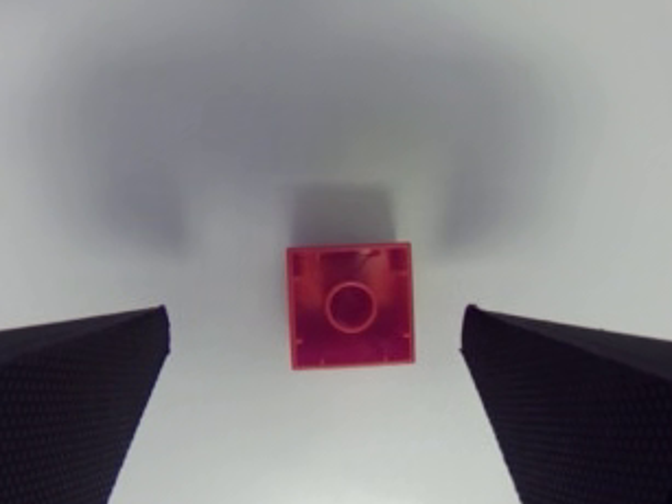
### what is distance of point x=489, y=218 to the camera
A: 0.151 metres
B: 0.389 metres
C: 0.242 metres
A

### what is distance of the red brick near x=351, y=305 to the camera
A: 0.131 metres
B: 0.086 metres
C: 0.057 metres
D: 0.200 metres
A

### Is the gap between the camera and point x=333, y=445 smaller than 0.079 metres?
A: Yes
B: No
B

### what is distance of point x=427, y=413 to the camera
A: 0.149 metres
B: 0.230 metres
A

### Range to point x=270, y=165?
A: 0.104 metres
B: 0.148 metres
B

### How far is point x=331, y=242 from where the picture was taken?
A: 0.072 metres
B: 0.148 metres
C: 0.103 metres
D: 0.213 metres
B

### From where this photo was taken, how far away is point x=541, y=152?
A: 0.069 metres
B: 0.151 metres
B

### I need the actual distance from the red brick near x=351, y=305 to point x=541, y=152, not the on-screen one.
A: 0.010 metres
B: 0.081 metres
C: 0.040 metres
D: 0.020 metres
B

